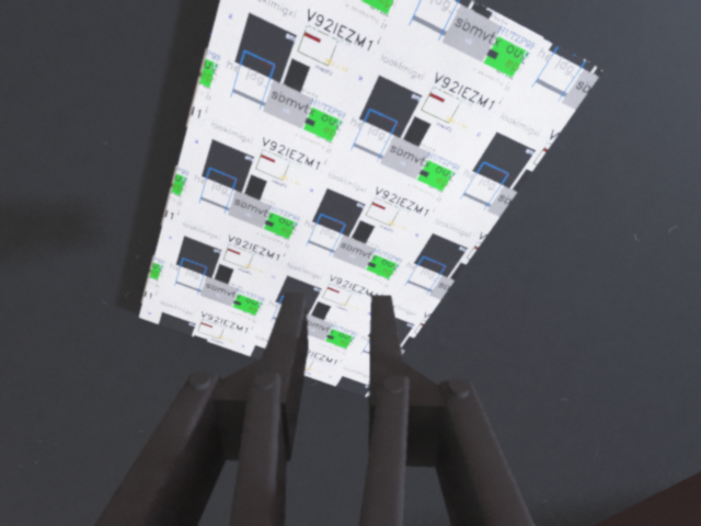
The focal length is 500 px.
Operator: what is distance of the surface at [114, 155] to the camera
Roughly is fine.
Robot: It's roughly 23 cm from the lens.
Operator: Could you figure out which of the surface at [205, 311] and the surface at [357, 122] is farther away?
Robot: I think the surface at [205, 311].
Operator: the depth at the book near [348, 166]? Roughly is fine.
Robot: It's 21 cm away.
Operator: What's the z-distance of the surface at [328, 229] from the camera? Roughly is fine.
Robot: It's roughly 23 cm from the lens.
